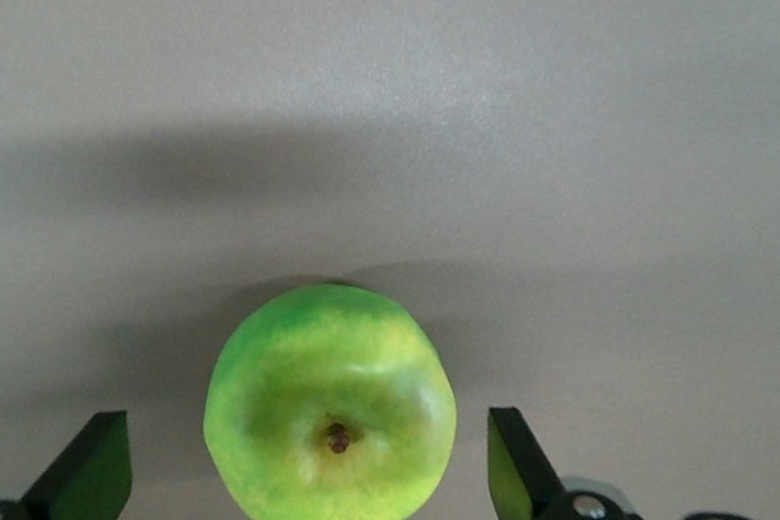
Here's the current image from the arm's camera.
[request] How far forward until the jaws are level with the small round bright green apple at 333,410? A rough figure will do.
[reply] 0.02 metres
